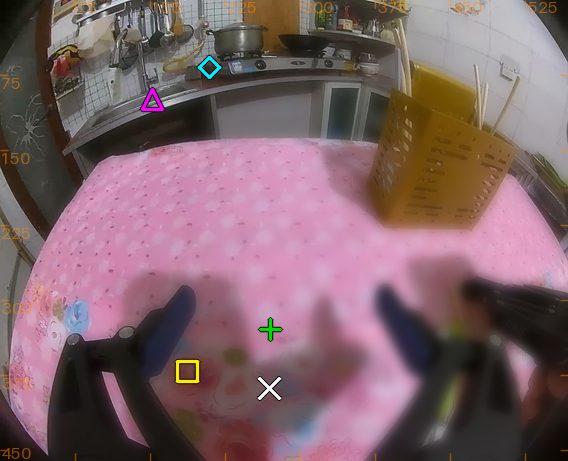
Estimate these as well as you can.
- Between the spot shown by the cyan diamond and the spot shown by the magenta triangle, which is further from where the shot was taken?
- the spot shown by the cyan diamond
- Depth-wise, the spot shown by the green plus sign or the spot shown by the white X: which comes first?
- the spot shown by the white X
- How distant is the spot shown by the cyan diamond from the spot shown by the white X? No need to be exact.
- 50 inches
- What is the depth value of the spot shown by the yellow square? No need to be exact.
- 4 inches
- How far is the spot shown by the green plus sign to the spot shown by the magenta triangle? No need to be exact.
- 38 inches
